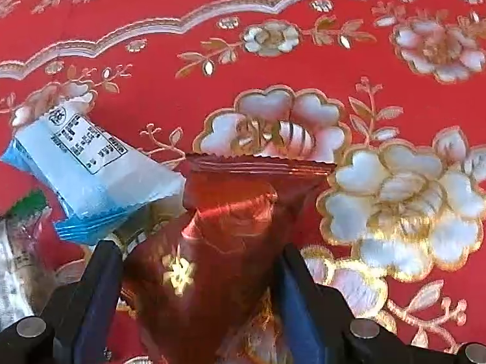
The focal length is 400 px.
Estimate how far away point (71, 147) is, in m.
0.15
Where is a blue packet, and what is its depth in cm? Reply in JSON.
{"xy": [87, 167], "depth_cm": 13.9}
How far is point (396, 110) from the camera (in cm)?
15.0
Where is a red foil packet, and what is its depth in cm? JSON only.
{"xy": [210, 261], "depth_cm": 10.2}
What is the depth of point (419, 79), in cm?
15.6
